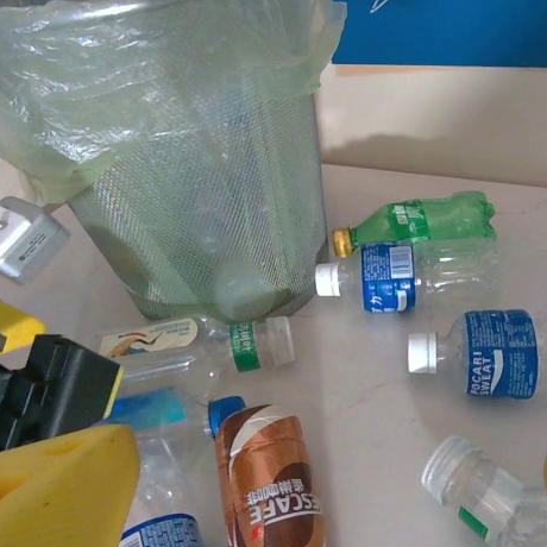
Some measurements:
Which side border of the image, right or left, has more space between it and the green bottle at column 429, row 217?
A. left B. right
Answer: A
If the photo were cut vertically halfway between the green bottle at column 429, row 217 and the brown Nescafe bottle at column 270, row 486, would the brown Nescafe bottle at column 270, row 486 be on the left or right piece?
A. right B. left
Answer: B
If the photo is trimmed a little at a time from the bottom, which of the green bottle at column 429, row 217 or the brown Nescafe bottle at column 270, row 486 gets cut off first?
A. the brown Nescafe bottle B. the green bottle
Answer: A
